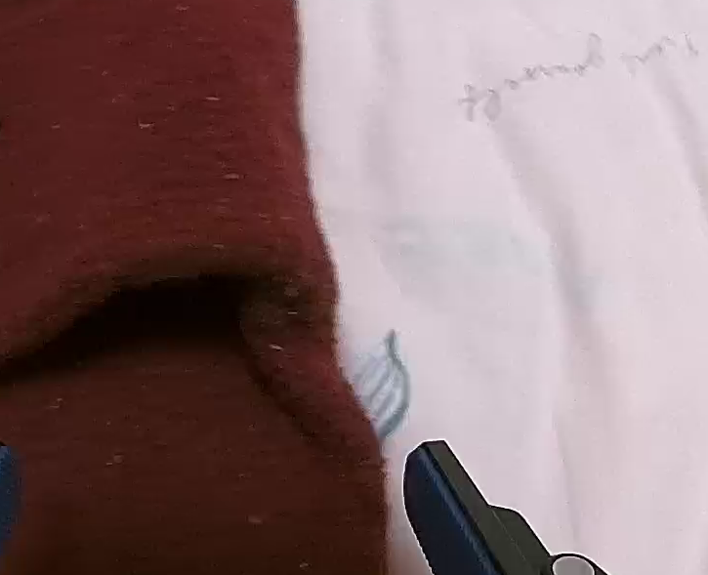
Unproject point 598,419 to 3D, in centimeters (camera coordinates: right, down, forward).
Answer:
(7.7, 3.9, 17.3)

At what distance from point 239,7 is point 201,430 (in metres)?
0.14

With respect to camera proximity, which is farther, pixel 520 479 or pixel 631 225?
pixel 631 225

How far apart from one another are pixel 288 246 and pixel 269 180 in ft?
0.07

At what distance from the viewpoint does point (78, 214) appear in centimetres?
15.8

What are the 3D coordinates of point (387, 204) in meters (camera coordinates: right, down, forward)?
(0.011, -0.026, 0.192)

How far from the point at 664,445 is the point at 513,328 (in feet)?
0.21

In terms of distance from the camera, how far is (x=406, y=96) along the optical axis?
0.21 meters

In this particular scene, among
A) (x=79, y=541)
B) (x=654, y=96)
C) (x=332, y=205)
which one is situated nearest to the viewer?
(x=79, y=541)

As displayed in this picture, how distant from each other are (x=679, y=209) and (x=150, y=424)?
198mm

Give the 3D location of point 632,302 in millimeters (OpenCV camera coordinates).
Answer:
(95, 5, 189)

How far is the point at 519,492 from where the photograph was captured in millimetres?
163

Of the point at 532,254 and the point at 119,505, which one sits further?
the point at 532,254

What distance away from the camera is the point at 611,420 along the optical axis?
17.4 cm

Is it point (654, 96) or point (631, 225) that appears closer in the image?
point (631, 225)

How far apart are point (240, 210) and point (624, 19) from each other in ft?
0.68

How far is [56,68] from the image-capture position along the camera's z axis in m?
0.18

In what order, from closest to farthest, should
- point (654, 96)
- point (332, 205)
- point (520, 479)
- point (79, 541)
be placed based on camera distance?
1. point (79, 541)
2. point (520, 479)
3. point (332, 205)
4. point (654, 96)

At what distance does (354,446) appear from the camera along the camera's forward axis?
15.1cm

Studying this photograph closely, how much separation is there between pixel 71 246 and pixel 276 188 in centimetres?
6.0

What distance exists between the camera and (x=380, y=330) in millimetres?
176

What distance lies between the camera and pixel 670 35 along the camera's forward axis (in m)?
0.24

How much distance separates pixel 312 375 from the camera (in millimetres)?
155
